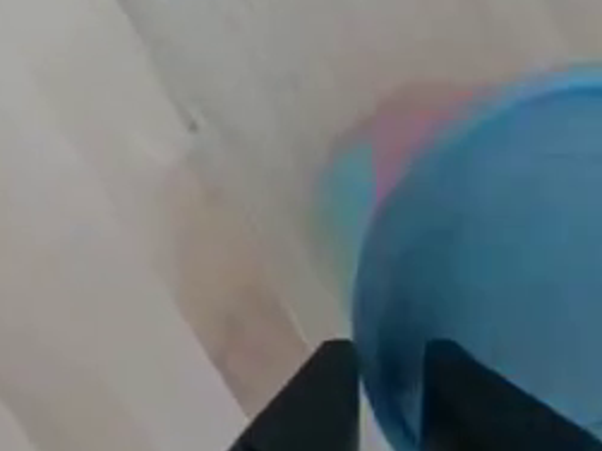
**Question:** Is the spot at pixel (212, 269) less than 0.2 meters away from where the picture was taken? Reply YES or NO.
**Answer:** NO

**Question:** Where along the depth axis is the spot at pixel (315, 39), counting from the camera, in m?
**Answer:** Close to 0.179 meters.

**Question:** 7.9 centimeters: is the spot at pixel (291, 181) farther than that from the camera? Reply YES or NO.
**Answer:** YES

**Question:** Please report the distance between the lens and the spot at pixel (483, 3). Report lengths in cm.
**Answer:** Roughly 17.7 centimeters from the viewpoint.

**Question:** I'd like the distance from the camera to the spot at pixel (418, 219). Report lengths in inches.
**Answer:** 4.4 inches.

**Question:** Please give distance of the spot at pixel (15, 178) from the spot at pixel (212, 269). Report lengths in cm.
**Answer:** Roughly 9.3 centimeters.

